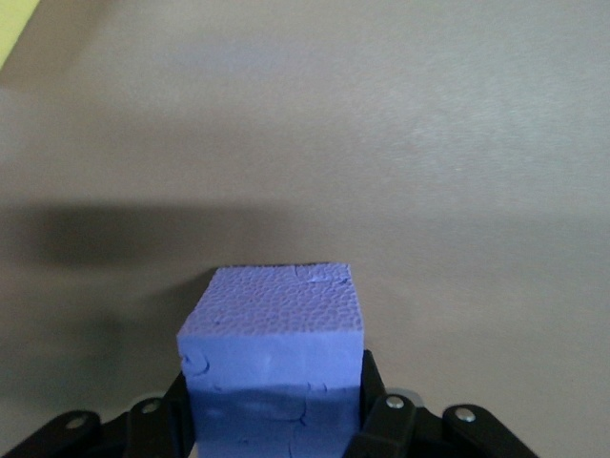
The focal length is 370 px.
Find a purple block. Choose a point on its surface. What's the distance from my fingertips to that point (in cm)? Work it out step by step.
Where the fingertips would meet: pixel (283, 364), depth: about 16.4 cm
Purple block: pixel (272, 339), depth: about 11.9 cm
Ahead = object depth - fingertip depth = 11.9 - 16.4 = -4.5 cm
Right of the fingertips: about -0.1 cm
Down from the fingertips: about -2.5 cm
Total distance = sqrt(ahead^2 + right^2 + down^2) = sqrt((-4.5)^2 + (-0.1)^2 + (-2.5)^2) = 5.1 cm
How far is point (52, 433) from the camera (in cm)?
9.9
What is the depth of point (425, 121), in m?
0.17
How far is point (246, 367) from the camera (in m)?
0.12
